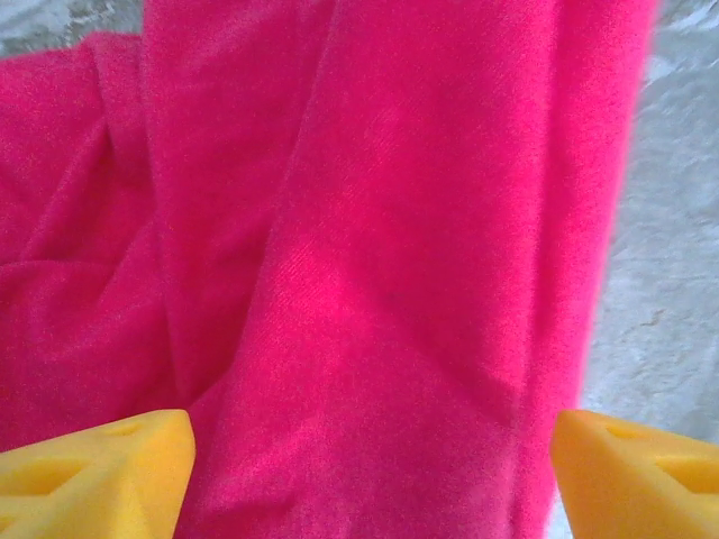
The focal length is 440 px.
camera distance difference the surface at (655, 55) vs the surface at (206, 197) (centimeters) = 11.9
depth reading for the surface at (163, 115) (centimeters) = 16.6
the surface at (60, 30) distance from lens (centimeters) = 23.3
